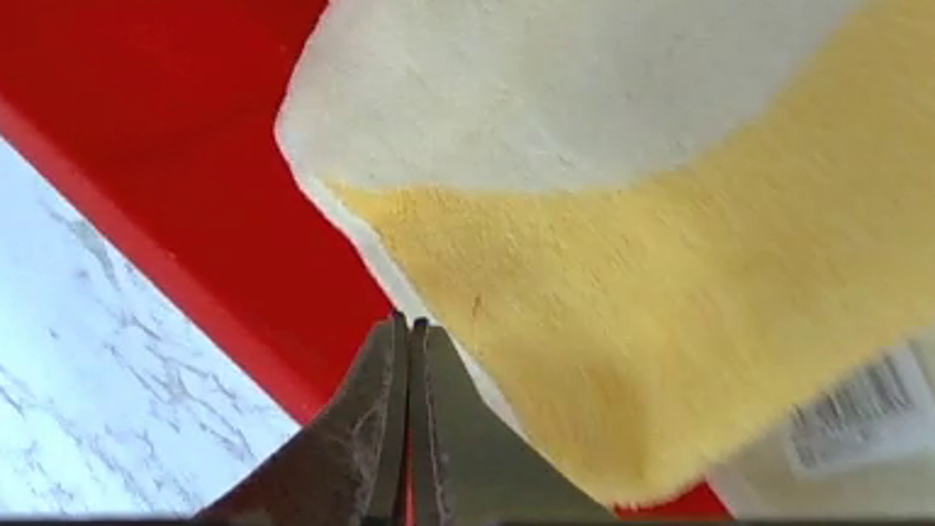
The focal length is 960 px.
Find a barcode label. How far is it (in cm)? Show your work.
Position in the image: (882, 415)
Edge pixels: (793, 462), (930, 393)
Apparent size = √((930 − 793)² + (462 − 393)²) = 153 px
Real size ≈ 2.6 cm
Depth = focal length × real size / apparent size = 960 × 2.6 / 153 = 16.3 cm
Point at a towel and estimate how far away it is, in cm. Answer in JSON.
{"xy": [763, 8], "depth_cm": 14.2}
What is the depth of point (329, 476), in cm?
8.7
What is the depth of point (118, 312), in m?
0.384
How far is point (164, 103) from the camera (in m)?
0.241
